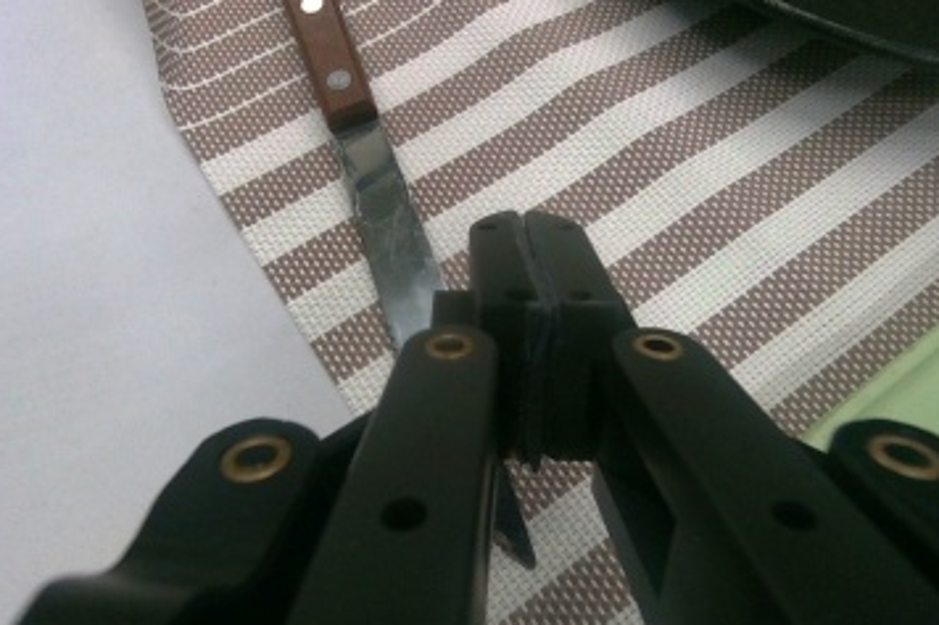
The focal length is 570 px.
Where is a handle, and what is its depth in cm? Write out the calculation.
Pixel: (328, 54)
Endpoints: (306, 68), (354, 52)
Size in pixels = √((354 - 306)² + (68 - 52)²) = 51 px
True size ≈ 1.3 cm
Depth = focal length × true size / size in pixels = 570 × 1.3 / 51 = 14.5 cm
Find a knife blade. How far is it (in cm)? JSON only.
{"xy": [402, 265], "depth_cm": 12.8}
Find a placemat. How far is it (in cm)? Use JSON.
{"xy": [795, 178], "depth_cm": 14.1}
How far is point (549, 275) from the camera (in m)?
0.091
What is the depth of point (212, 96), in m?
0.150
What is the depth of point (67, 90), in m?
0.151
